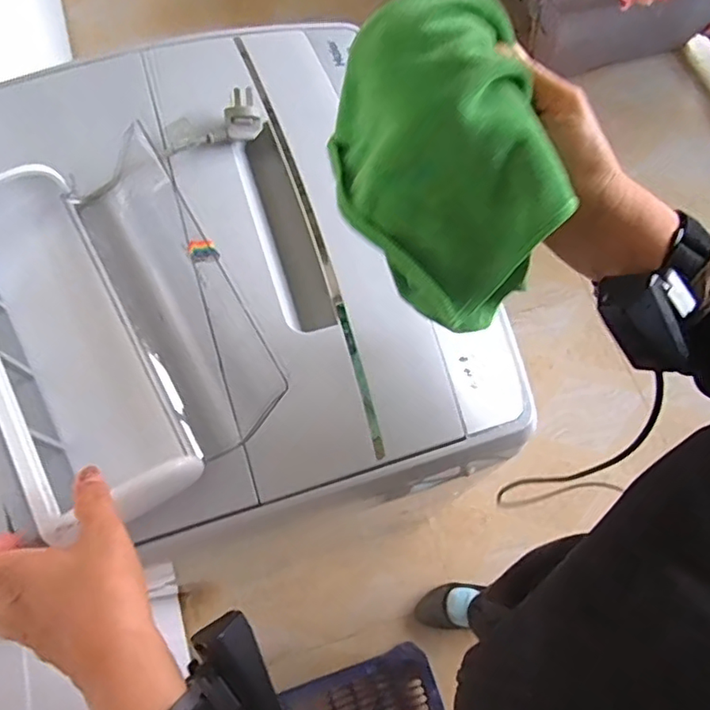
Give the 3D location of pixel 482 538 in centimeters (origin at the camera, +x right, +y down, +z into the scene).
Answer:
(29.8, 43.2, 131.9)

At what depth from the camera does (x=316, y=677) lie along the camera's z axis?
3.918 feet

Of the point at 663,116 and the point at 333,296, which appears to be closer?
the point at 333,296

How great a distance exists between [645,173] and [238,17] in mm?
1605

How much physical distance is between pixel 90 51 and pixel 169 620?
189.9cm

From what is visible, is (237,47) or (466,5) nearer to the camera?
(466,5)

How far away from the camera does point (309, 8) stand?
218.4 centimetres

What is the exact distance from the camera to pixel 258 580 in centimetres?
130.0

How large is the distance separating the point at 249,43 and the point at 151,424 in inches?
17.39

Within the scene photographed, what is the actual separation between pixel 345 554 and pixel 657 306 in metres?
1.145

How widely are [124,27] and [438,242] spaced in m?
2.418

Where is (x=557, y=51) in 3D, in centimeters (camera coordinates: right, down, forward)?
(58.4, -87.5, 164.6)

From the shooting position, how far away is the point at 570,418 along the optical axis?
4.795 feet

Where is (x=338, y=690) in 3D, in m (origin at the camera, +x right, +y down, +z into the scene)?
(-0.034, 0.704, 1.172)

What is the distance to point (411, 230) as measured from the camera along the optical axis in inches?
13.69

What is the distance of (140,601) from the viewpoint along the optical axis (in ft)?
0.999

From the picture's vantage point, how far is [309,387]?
496 millimetres

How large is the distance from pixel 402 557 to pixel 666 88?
4.855ft

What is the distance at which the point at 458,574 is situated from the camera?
4.198ft

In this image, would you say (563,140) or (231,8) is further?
(231,8)

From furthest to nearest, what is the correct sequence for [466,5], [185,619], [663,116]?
[663,116]
[185,619]
[466,5]

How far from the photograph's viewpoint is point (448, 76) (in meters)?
0.310

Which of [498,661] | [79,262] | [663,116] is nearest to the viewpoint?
[498,661]
